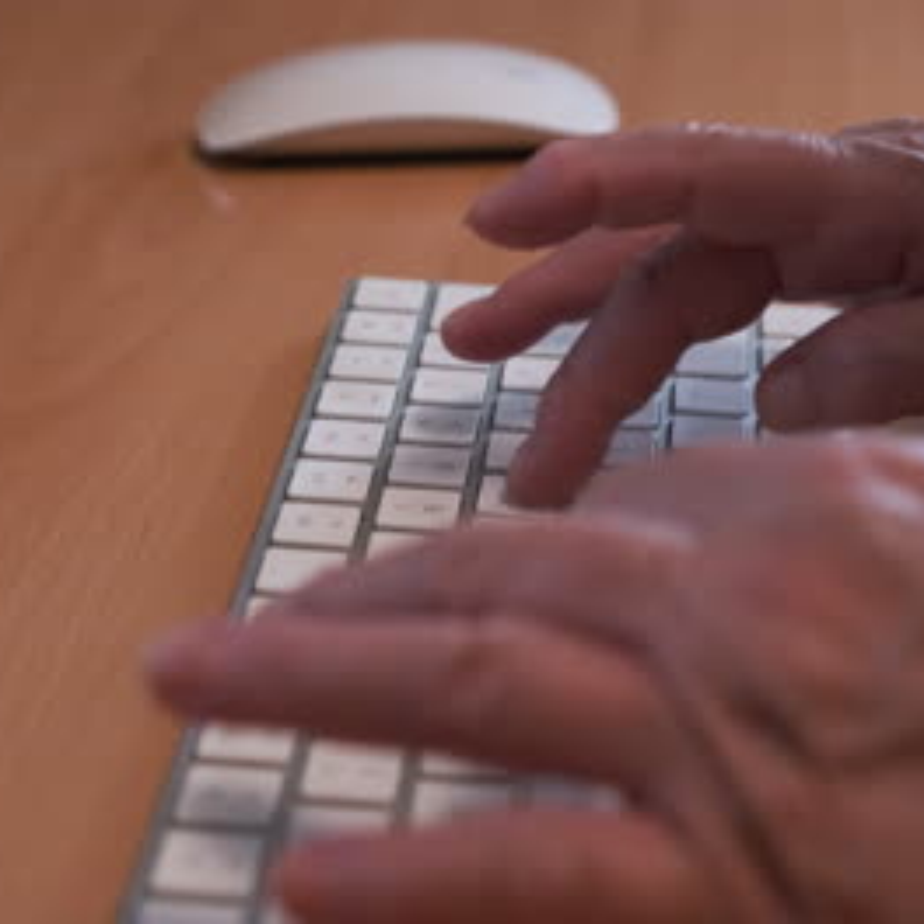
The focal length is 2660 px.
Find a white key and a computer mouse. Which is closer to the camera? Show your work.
White key: pixel (208, 866), depth ≈ 45.0 cm
Computer mouse: pixel (404, 103), depth ≈ 66.7 cm
Comparison: 45.0 < 66.7
Closer to the camera: white key
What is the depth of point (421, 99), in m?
0.668
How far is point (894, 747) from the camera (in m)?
0.402
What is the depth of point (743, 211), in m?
0.524
